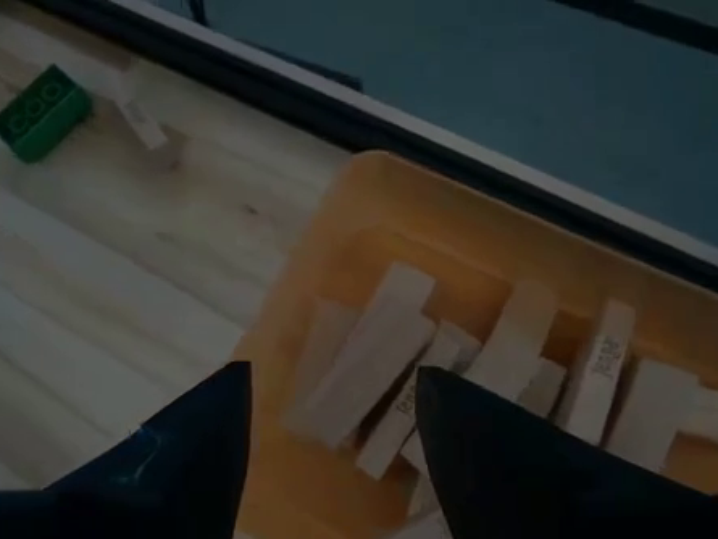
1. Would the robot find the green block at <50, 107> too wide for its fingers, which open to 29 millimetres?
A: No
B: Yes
B
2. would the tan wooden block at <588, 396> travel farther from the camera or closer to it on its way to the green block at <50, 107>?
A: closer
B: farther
B
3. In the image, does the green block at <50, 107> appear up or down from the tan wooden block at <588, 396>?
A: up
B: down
A
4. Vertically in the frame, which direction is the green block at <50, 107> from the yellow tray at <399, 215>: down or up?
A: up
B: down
A
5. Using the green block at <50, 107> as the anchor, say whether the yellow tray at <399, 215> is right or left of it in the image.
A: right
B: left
A
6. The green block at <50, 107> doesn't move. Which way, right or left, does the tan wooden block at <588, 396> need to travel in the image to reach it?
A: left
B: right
A
